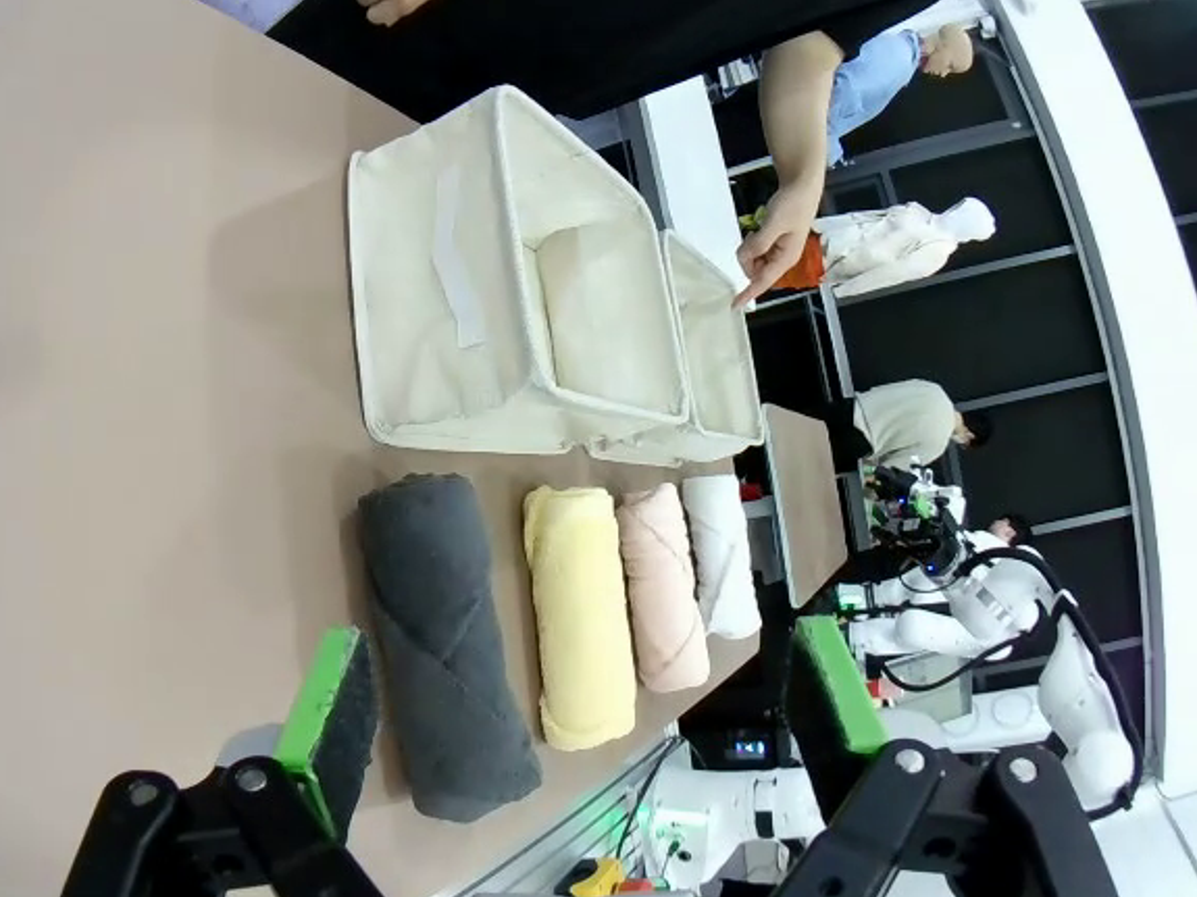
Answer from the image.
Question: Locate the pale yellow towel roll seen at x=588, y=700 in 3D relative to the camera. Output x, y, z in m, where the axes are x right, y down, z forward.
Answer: (0.014, 0.210, 0.568)

